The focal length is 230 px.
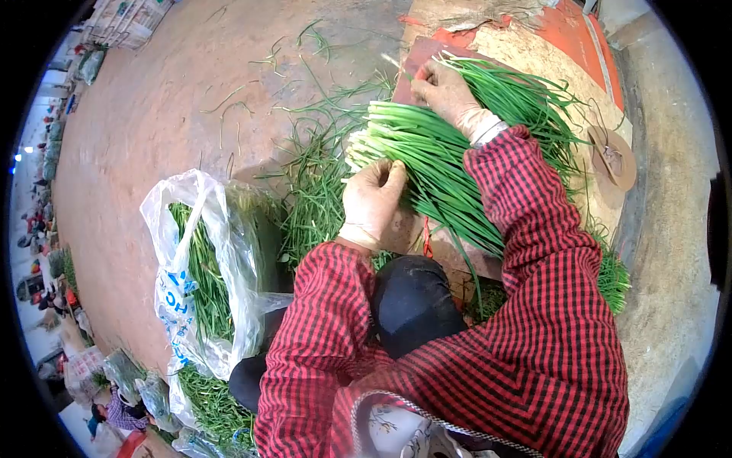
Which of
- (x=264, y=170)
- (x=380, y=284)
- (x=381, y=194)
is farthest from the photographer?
(x=264, y=170)

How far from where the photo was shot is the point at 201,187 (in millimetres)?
356

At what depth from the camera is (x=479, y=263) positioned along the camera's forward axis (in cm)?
39.8

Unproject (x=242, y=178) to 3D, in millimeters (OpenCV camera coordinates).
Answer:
(-463, -196, 752)

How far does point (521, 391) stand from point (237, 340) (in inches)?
21.99

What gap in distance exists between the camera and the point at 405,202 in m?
0.400

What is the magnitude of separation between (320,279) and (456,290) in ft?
1.873

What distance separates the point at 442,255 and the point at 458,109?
0.249 meters

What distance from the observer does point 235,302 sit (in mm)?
452

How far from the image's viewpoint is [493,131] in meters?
0.239

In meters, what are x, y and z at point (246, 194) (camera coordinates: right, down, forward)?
(-0.307, -0.094, 0.526)

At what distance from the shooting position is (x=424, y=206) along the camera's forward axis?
376 mm

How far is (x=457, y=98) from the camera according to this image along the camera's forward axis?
0.249m

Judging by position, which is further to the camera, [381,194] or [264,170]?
[264,170]

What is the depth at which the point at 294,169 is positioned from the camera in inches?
28.74

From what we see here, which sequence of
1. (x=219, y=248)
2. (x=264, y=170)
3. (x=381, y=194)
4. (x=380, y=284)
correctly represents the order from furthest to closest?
1. (x=264, y=170)
2. (x=219, y=248)
3. (x=380, y=284)
4. (x=381, y=194)

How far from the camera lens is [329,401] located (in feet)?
0.697

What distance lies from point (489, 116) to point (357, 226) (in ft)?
0.738

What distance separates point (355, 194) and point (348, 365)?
22.8cm

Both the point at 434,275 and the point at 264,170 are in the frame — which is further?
the point at 264,170

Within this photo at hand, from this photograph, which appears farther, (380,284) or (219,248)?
(219,248)

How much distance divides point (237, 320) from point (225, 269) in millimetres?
119

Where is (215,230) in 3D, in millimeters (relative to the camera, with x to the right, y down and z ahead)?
(-342, -3, 441)
